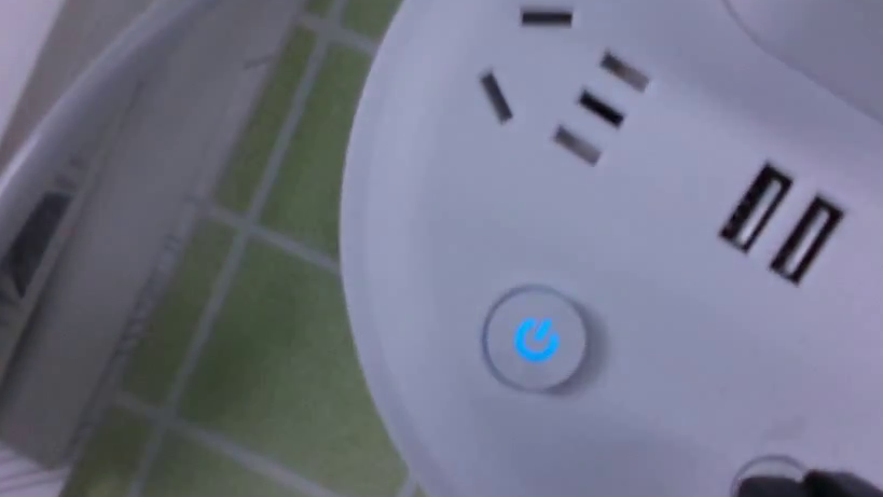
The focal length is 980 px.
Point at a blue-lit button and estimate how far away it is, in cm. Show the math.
Position in the image: (535, 326)
Opposite edges: (535, 287), (535, 390)
Span in the image = 390 - 287 = 103 px
True span ~ 1.6 cm
Depth = focal length * true span / span in the image = 980 * 1.6 / 103 = 15.2 cm
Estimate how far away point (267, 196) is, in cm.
18.5
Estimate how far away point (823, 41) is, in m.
0.132
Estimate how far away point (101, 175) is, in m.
0.175
